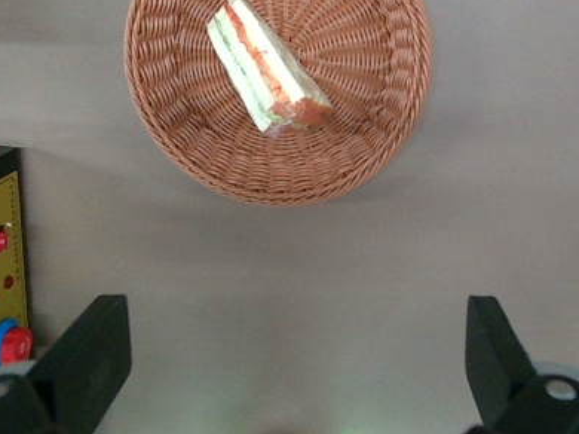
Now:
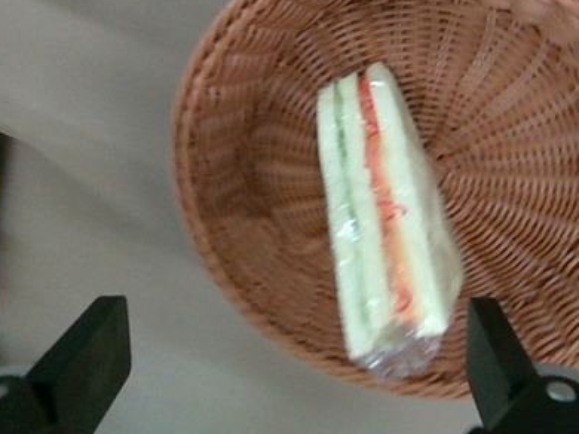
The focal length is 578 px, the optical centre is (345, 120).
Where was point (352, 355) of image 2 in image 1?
[262, 130]
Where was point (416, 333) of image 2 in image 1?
[290, 101]
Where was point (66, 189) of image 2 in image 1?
[70, 170]
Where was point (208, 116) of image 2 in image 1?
[147, 62]
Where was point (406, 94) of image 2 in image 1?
[255, 8]
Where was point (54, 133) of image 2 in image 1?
[51, 131]
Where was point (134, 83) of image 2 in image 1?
[96, 75]
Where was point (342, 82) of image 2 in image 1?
[217, 13]
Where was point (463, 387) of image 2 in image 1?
[358, 174]
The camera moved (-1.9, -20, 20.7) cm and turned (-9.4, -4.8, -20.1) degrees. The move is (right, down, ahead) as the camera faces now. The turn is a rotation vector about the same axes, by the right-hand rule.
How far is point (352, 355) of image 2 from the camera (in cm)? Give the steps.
In image 1: (262, 130)
Lens distortion: small
Corrected for the turn = (262, 130) rotated by (9.4, 4.8, 20.1) degrees = (327, 16)
Disparity in y = 16 - 355 = -339 px
Pixels from centre = 16 - 120 = -104 px
Depth = (focal length * move down - pixels from centre * move ahead) / disparity = (578 * (-20) - (-104) * 20.7) / (-339) = (-11560 - (-2152.8)) / (-339) = -9407.2 / (-339) = 27.7 cm
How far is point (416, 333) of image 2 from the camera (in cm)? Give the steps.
In image 1: (290, 101)
Lens distortion: small
Corrected for the turn = (290, 101) rotated by (9.4, 4.8, 20.1) degrees = (364, -3)
Disparity in y = -3 - 333 = -336 px
Pixels from centre = -3 - 120 = -123 px
Depth = (focal length * move down - pixels from centre * move ahead) / disparity = (578 * (-20) - (-123) * 20.7) / (-336) = (-11560 - (-2546.1)) / (-336) = -9013.9 / (-336) = 26.8 cm
